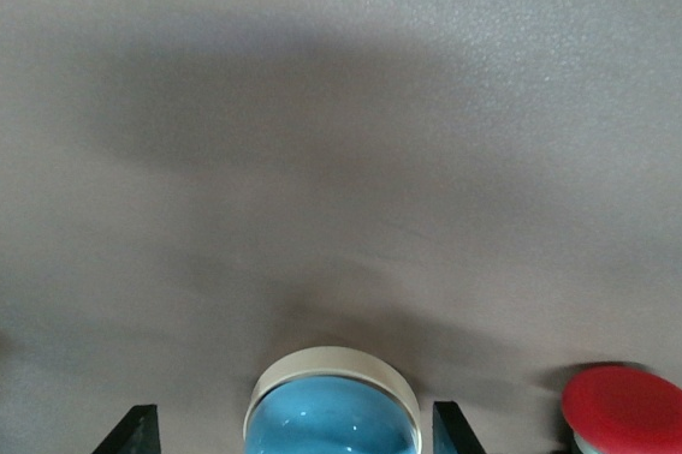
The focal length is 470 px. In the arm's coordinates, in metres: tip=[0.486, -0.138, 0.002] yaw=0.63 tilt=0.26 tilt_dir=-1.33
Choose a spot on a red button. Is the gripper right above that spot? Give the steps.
Red button: at (629, 413)
Spot straight below the gripper: (295, 411)
Error right in the image ≈ 0.098 m
Error up in the image ≈ 0.021 m
Image right, in the arm's axes = (cos(yaw), sin(yaw)) = (cos(0.63), sin(0.63)) = (0.808, 0.589)
Image up, in the arm's axes = (-sin(yaw), cos(yaw)) = (-0.589, 0.808)
Move = error right · image right + error up · image up = 0.098 · (0.808, 0.589) + 0.021 · (-0.589, 0.808) = (0.067, 0.075) m
Target = tip + move = (0.486, -0.138) + (0.067, 0.075) = (0.553, -0.063) m
Length of the move = √(0.067² + 0.075²) = 0.101 m
Lined up (within 0.02 m)? 0.101 ≥ 0.02, so no
